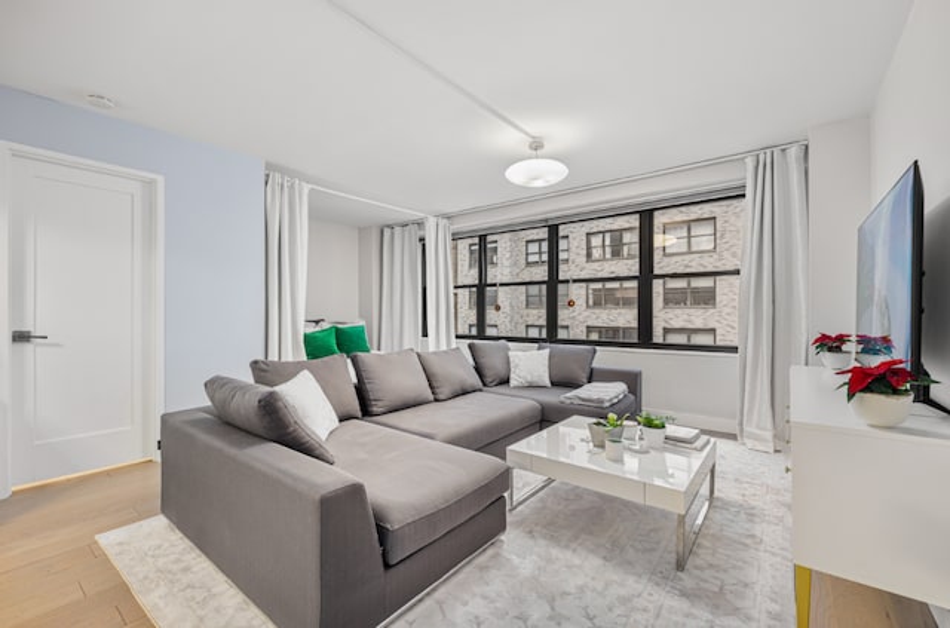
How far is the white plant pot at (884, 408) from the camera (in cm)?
117.0
